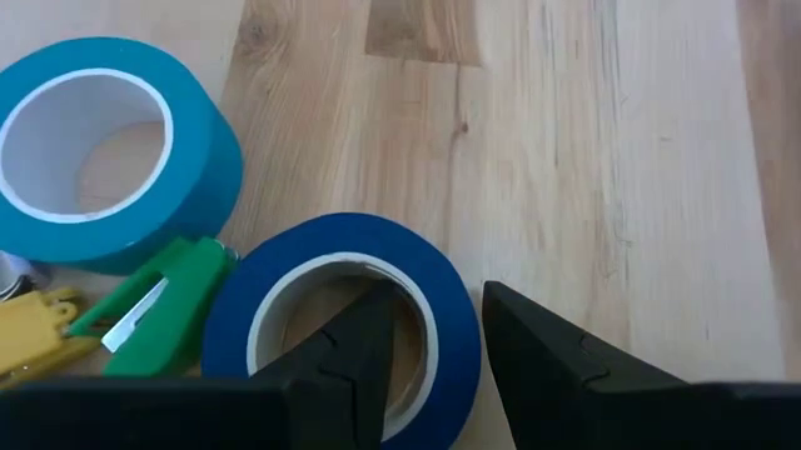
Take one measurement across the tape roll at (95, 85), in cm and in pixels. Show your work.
Real span ≈ 5.5 cm
Edges: (120, 39), (120, 273)
Apparent span = 273 - 39 = 234 px
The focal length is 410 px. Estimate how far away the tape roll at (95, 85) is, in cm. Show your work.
Depth = focal length * real span / apparent span = 410 * 5.5 / 234 = 9.6 cm
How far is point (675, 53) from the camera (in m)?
0.117
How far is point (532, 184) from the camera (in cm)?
10.7
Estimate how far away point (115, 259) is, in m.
0.087
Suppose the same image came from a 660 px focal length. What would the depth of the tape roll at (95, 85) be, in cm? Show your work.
Depth = focal length * real span / apparent span = 660 * 5.5 / 234 = 15.5 cm
